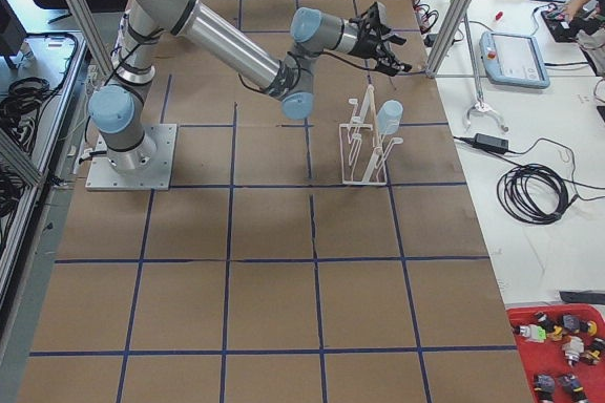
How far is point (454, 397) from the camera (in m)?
0.891
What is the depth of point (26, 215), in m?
1.891
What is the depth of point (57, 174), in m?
2.149
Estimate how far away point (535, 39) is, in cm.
158.5
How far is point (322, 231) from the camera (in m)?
1.103
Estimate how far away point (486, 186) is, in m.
1.260
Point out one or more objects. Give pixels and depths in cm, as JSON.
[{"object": "blue plastic cup", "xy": [389, 115], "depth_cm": 112.1}, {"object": "grey claw tool", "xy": [479, 107], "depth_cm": 141.1}, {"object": "teach pendant tablet", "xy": [509, 60], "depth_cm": 151.7}, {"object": "red parts tray", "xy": [562, 345], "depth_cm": 100.1}, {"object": "white wire cup rack", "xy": [362, 155], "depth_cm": 121.9}, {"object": "coiled black cable", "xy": [532, 193], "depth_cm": 123.5}]
